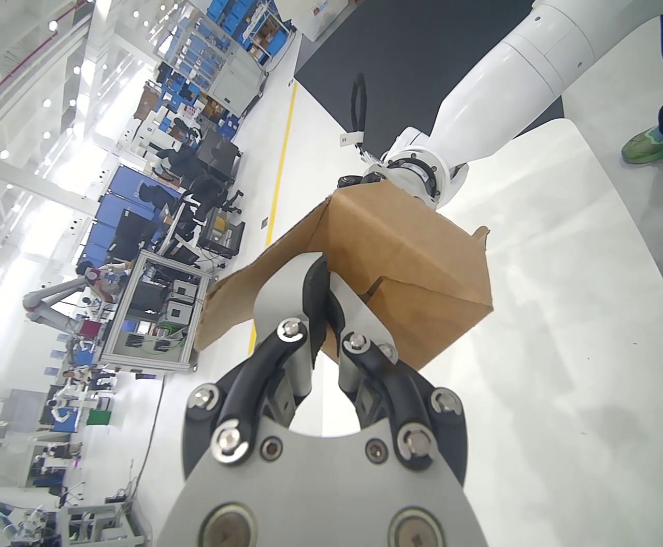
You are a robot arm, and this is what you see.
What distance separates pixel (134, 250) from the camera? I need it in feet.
9.1
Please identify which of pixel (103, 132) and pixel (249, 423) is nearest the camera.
pixel (249, 423)
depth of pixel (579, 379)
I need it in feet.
1.0
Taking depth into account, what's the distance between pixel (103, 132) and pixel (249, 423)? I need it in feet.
29.1
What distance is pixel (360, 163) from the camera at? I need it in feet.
6.2
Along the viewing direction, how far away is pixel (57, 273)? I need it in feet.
18.2
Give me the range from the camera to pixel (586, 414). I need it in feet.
0.9
